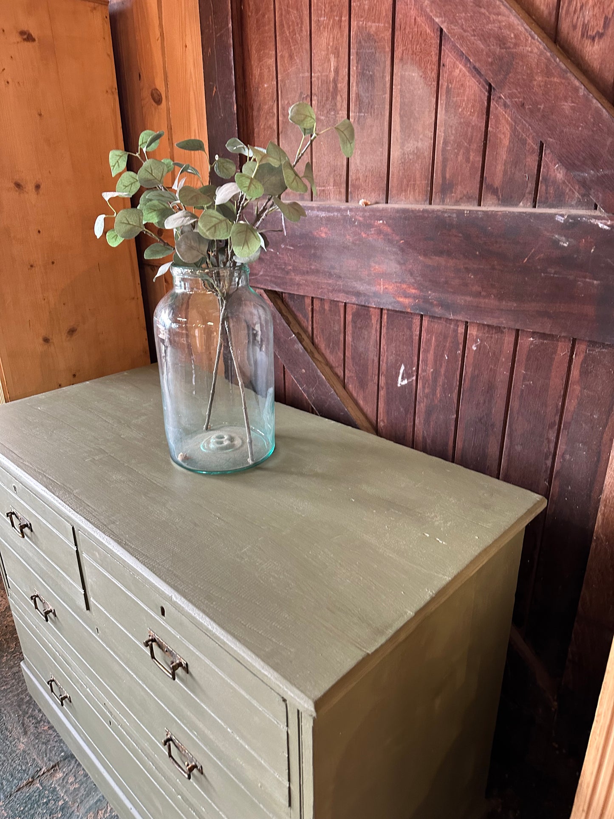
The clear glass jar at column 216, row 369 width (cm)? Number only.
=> 19.2
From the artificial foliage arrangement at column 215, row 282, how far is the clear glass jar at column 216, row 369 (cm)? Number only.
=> 15.5
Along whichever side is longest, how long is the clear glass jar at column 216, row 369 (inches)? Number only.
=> 13.7
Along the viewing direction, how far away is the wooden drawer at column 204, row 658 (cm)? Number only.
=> 106.8
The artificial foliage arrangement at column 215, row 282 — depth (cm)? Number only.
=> 128.6
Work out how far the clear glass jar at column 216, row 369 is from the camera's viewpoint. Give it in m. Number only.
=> 1.362
